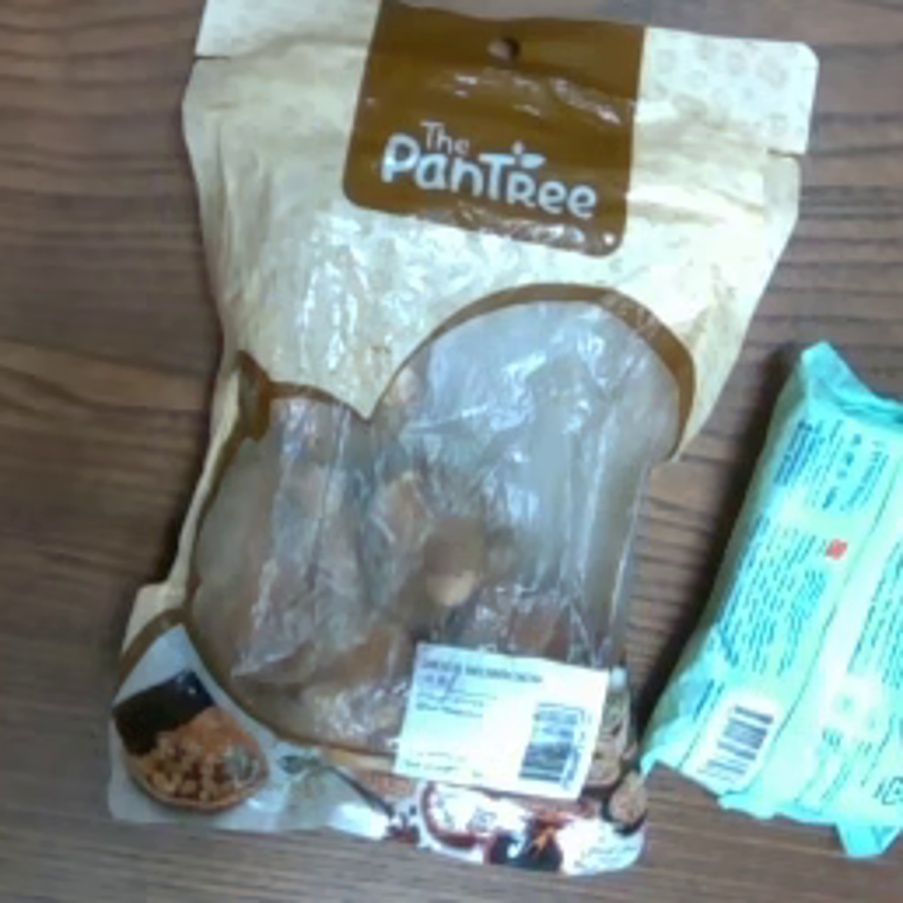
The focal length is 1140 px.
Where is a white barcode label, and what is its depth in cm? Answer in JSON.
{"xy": [726, 768], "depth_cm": 30.6}
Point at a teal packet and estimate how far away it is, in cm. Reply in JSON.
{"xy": [897, 495], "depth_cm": 29.2}
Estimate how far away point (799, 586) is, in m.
0.298
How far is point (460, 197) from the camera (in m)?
0.277
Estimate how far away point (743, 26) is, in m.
0.307
